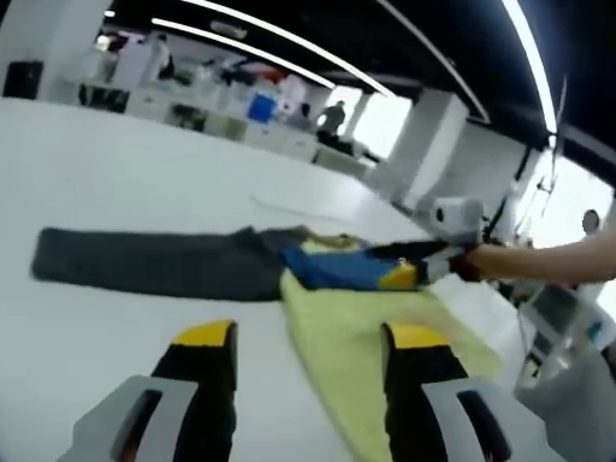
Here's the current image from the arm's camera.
Input: Depth to the dark grey sleeve at column 146, row 260, please. In centimeters, please.
Output: ~25.4 cm.
Input: How far away from the viewer does the blue sleeve at column 333, row 267 sit (centimeters)?
Output: ~41.5 cm.
Input: Estimate how far from the lens point column 339, row 205 is. In centimeters, please.
Output: ~80.5 cm.
Input: What is the range offset of point column 490, row 172 behind point column 255, row 242 (centimeters)?
Output: ~341.9 cm.
Input: Could you tell me how far apart the blue sleeve at column 333, row 267 and point column 339, row 205 really are (centimeters)?
Output: ~41.9 cm.
Input: Work out whether point column 112, row 324 or point column 229, row 201 is the more distant one.
Output: Point column 229, row 201.
Input: Let me know the depth of point column 438, row 193. In centimeters, please.
Output: ~459.8 cm.
Input: If I'm looking through this camera, how far away is point column 455, row 389 (centimeters)?
Output: ~5.7 cm.
